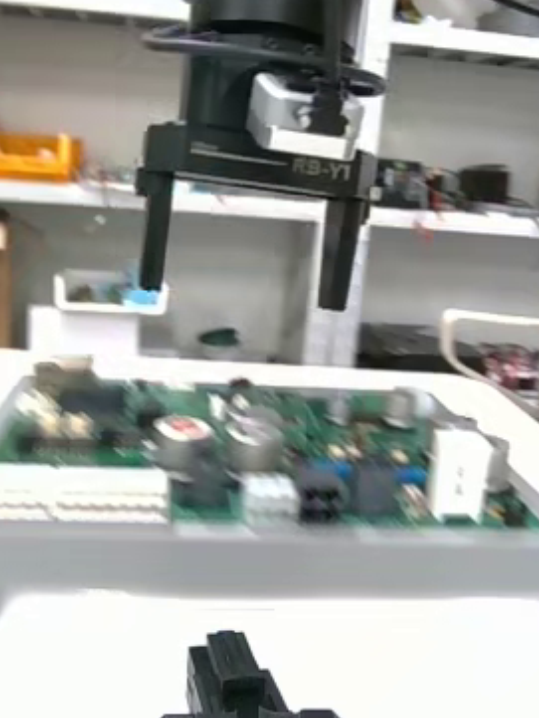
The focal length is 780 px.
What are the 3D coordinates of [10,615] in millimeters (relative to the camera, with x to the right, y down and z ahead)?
(-76, 76, 226)

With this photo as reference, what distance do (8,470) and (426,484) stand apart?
13.7cm

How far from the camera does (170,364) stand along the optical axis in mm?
963

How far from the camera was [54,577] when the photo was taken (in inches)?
8.55

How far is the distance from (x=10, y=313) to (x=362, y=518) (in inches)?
100.86

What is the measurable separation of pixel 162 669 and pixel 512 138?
3142 millimetres

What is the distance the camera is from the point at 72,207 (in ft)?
8.902

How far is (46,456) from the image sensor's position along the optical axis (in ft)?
0.882

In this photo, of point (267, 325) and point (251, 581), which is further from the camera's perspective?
point (267, 325)

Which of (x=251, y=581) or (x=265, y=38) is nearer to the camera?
(x=251, y=581)

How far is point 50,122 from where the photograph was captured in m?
2.770

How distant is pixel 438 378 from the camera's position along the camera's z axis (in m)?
1.009

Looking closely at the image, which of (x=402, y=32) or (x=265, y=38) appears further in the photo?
(x=402, y=32)

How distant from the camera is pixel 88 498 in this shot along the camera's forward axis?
22.4 centimetres

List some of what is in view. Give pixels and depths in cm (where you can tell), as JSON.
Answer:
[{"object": "board", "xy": [253, 476], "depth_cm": 24.3}, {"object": "small black plug", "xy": [229, 677]}]

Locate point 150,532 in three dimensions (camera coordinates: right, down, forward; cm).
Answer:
(-3.4, 5.0, 22.2)

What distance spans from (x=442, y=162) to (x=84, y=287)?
1452 mm

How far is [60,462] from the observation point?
266mm
